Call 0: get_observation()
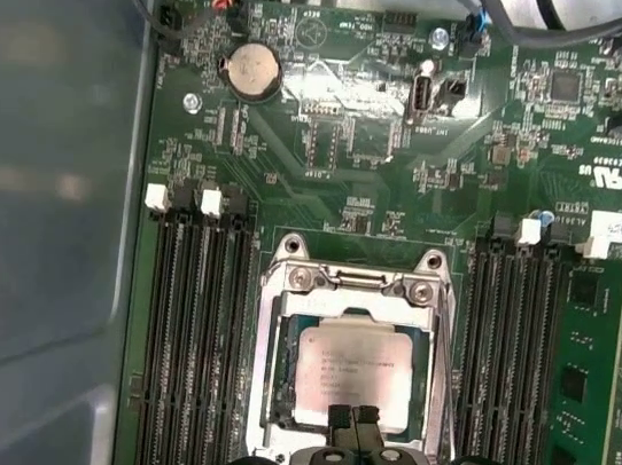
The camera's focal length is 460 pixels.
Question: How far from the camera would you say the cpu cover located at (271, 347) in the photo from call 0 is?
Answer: 7.0 inches

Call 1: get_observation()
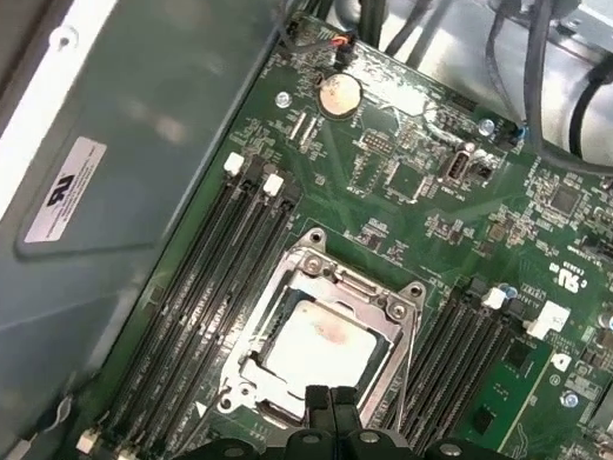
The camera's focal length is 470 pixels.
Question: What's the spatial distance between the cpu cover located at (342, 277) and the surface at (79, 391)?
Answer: 5.5 inches

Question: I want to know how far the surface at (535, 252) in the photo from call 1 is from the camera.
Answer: 9.1 inches

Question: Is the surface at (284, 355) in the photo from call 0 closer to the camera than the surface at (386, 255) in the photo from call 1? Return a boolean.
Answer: true

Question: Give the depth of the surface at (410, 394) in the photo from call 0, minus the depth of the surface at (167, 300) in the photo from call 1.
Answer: -2.4 inches

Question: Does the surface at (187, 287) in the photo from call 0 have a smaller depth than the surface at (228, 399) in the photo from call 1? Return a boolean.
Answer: true

